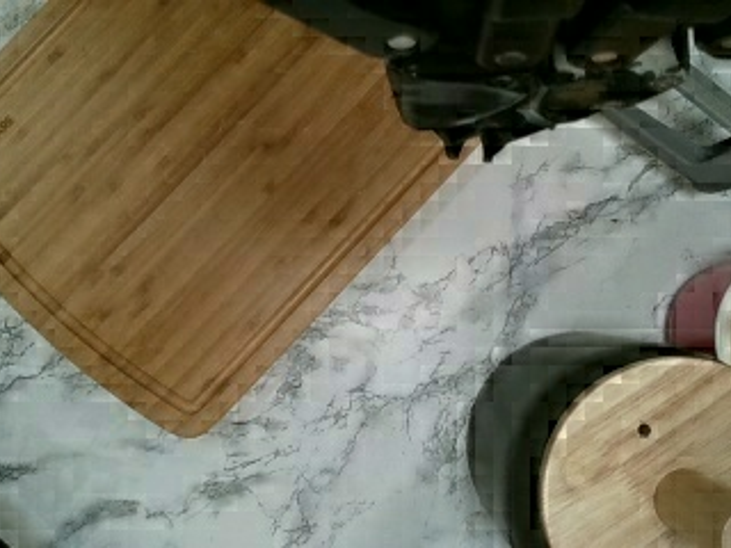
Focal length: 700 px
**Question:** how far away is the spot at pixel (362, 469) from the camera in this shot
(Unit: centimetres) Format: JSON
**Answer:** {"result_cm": 51.3}

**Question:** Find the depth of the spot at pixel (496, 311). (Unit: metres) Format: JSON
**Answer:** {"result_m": 0.518}

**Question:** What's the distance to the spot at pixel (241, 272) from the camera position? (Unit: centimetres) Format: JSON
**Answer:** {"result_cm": 49.6}

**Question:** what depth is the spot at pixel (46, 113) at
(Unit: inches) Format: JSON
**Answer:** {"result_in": 19.5}

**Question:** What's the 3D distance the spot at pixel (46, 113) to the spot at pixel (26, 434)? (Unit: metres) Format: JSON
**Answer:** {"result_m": 0.229}

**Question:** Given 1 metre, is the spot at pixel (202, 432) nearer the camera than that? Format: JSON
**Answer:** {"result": true}

